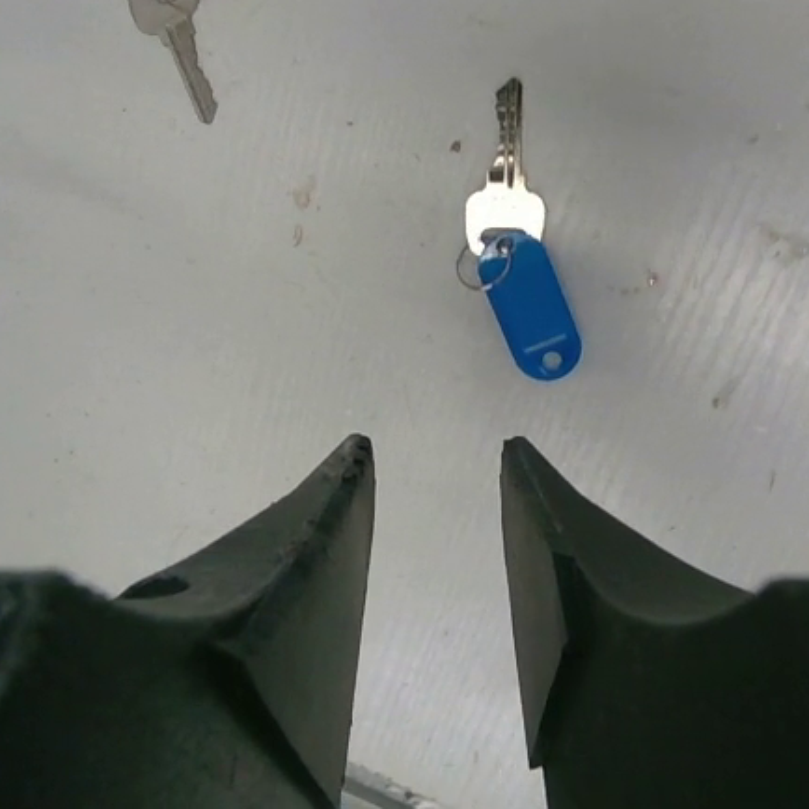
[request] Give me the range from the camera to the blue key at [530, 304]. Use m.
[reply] The depth of the blue key at [530, 304] is 0.224 meters.
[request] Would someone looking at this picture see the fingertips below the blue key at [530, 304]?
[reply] Yes.
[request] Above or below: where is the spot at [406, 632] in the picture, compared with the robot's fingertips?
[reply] In the picture, the spot at [406, 632] is below the robot's fingertips.
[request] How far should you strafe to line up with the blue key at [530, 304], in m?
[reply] In the left-right direction, the blue key at [530, 304] is displaced from the claw by 0.028 meters right.
